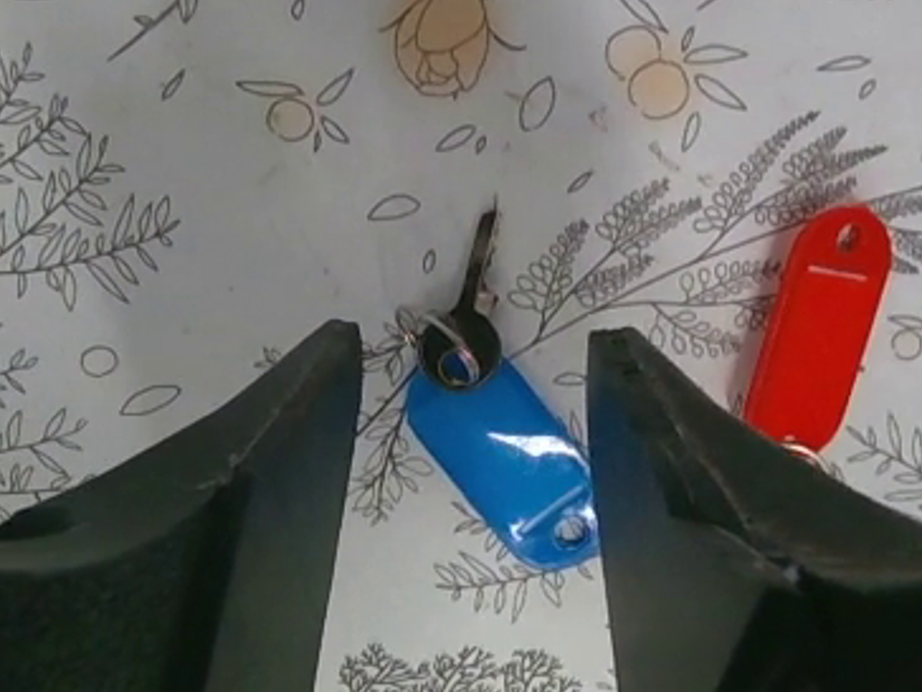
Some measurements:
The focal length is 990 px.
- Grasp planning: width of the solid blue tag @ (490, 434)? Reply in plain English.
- Something like 0.9 in.
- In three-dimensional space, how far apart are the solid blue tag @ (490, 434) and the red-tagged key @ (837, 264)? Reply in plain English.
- It comes to 2.7 in.
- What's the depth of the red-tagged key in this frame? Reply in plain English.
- Estimated at 6.9 in.
